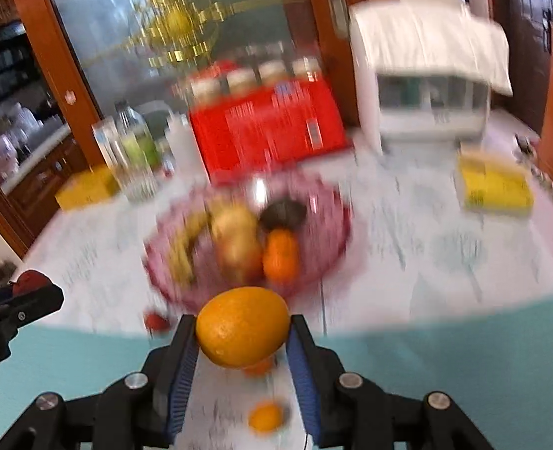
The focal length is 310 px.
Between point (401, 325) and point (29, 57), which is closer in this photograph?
point (401, 325)

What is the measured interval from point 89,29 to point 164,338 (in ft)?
2.447

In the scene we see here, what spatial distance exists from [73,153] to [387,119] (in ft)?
5.909

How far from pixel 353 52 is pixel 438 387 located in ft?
1.835

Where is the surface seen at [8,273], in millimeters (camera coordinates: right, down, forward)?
(-1401, 236, 1117)

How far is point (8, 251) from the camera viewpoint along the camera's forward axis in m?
1.069

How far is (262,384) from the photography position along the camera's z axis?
0.291 meters

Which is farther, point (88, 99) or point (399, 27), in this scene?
point (88, 99)

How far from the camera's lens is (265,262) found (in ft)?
1.174

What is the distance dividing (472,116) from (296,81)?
339mm

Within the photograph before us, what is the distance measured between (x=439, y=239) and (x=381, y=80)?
0.870ft

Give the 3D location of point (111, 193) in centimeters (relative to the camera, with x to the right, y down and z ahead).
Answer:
(-39.5, -8.1, 65.2)

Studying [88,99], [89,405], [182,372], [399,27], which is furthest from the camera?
[88,99]

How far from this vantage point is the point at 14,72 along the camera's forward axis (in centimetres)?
138.7

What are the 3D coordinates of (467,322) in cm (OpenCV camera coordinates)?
(23.1, 11.0, 29.5)

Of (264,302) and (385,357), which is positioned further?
(385,357)

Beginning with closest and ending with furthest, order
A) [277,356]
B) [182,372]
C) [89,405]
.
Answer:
[89,405] < [182,372] < [277,356]

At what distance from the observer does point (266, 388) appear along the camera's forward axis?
11.32 inches

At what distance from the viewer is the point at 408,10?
1.245 ft

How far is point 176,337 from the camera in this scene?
9.5 centimetres

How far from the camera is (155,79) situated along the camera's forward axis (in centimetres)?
65.9

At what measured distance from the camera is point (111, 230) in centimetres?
55.2

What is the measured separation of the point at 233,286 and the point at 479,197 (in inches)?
15.52
